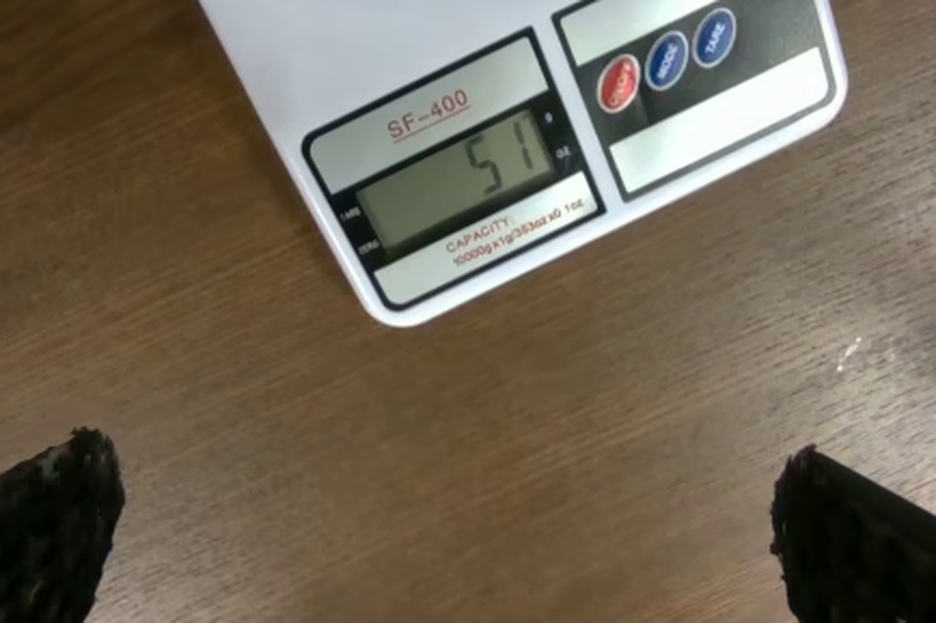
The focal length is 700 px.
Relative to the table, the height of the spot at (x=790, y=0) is twenty millimetres.
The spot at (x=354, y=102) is twenty-three millimetres above the table.
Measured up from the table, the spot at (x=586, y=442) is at zero millimetres.
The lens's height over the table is two hundred eight millimetres.
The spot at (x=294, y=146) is twenty-two millimetres above the table.
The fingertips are one hundred twenty millimetres off the table.
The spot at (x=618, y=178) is sixteen millimetres above the table.
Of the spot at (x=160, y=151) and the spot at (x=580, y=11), the spot at (x=160, y=151) is lower.
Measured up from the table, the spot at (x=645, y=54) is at twenty millimetres.
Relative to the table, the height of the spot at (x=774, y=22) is twenty millimetres.
